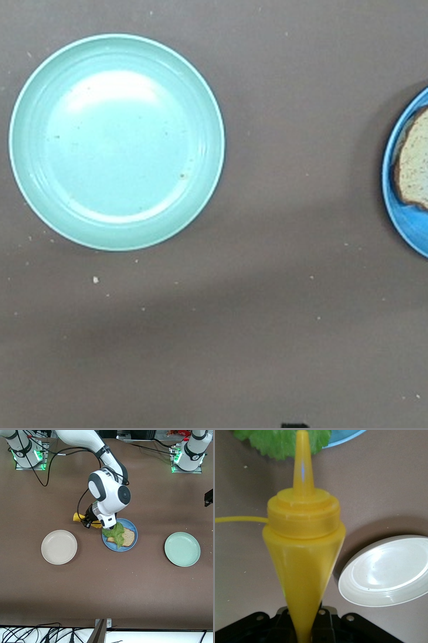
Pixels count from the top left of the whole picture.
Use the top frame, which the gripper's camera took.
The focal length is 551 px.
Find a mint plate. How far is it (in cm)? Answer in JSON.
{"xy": [118, 142], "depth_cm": 52.4}
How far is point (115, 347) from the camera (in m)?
0.57
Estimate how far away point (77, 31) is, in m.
0.51
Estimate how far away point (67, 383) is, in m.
0.57
